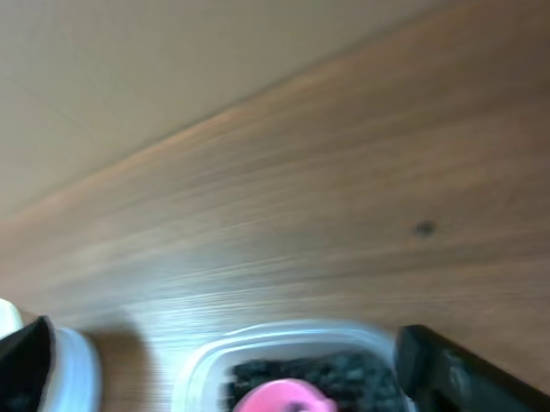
> by how far is the pink scoop above or below the gripper axis in the wrist cam image
A rough figure will do.
Down 15 cm
> Would you say the pink scoop is left or right of the gripper?
Right
